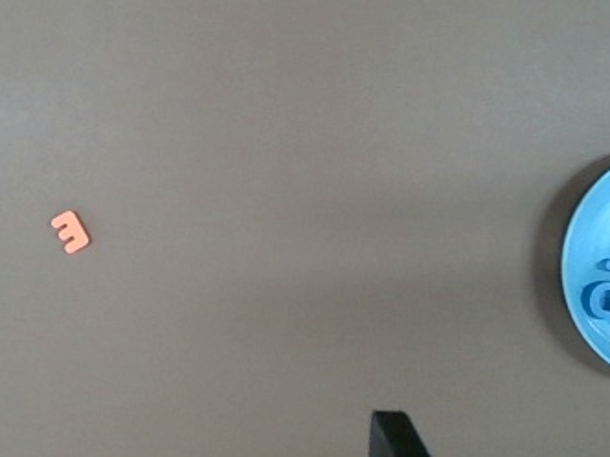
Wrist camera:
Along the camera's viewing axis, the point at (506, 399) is 64.6 cm out.
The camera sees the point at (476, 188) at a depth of 62.5 cm.
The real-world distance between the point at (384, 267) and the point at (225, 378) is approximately 16.4 cm.
